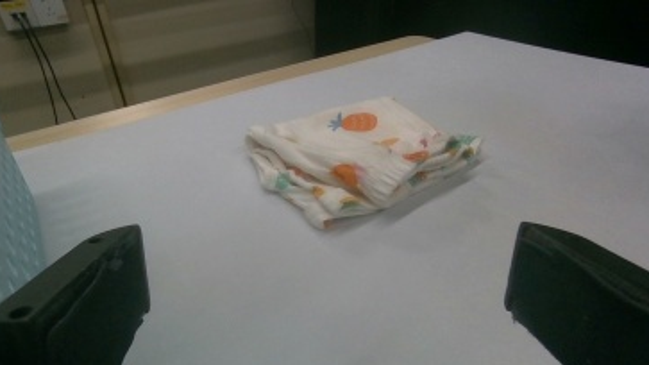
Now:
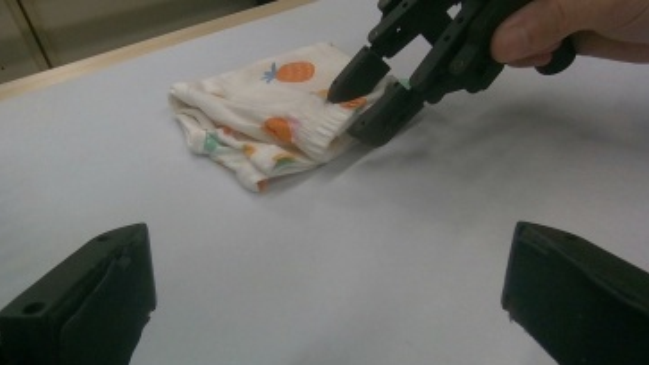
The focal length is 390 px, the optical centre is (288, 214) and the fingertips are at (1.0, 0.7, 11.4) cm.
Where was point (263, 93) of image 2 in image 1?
[330, 140]
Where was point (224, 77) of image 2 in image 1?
[294, 123]
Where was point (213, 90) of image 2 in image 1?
[285, 134]
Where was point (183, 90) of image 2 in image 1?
[260, 133]
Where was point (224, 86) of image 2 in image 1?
[295, 131]
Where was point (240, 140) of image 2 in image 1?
[310, 182]
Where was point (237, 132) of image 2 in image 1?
[307, 175]
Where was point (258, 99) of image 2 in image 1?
[325, 145]
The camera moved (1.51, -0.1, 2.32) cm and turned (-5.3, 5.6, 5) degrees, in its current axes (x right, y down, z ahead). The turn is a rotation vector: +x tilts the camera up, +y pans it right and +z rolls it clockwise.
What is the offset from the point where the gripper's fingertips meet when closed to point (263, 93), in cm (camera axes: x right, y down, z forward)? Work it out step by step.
Match in image 1: (330, 140)
Lens distortion: small
Corrected for the turn = (330, 140) rotated by (5.3, -5.6, -5) degrees = (284, 101)
Parallax in x = 284 - 263 = 21 px
Pixels from centre = 284 - 288 = -4 px
Depth = (focal length * move right - pixels from centre * move ahead) / parallax = (390 * 1.51 - (-4) * 2.32) / 21 = (588.9 - (-9.28)) / 21 = 598.18 / 21 = 28.5 cm
Right of the camera = (x - centre x) * depth / focal length = (263 - 288) * 28.5 / 390 = -1.8 cm
Down from the camera = (y - centre y) * depth / focal length = (93 - 214) * 28.5 / 390 = -8.8 cm
Offset = (right, down, depth) - fingertips = (-1.8, -8.8, 28.5) - (1.0, 0.7, 11.4) = (-2.8, -9.5, 17.1) cm
Between the fingers? no
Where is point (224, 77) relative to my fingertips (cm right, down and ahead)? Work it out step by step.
Match in image 1: (294, 123)
Lens distortion: small
Corrected for the turn = (294, 123) rotated by (5.3, -5.6, -5) degrees = (246, 85)
Parallax in x = 246 - 224 = 22 px
Pixels from centre = 246 - 288 = -42 px
Depth = (focal length * move right - pixels from centre * move ahead) / parallax = (390 * 1.51 - (-42) * 2.32) / 22 = (588.9 - (-97.44)) / 22 = 686.34 / 22 = 31.2 cm
Right of the camera = (x - centre x) * depth / focal length = (224 - 288) * 31.2 / 390 = -5.1 cm
Down from the camera = (y - centre y) * depth / focal length = (77 - 214) * 31.2 / 390 = -11.0 cm
Offset = (right, down, depth) - fingertips = (-5.1, -11.0, 31.2) - (1.0, 0.7, 11.4) = (-6.1, -11.7, 19.8) cm
Between the fingers? no
